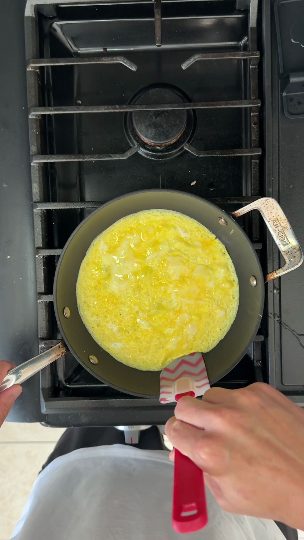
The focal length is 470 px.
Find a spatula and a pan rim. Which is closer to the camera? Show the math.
Spatula: pixel (184, 467), depth ≈ 56.5 cm
Pan rim: pixel (114, 201), depth ≈ 69.3 cm
Depths: 56.5 < 69.3
Answer: spatula
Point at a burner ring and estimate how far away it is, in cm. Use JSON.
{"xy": [160, 122], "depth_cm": 77.8}
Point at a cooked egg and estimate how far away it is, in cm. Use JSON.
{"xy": [157, 289], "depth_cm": 77.5}
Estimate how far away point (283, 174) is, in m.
0.764
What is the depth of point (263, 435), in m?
0.570
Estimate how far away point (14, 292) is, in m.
0.811
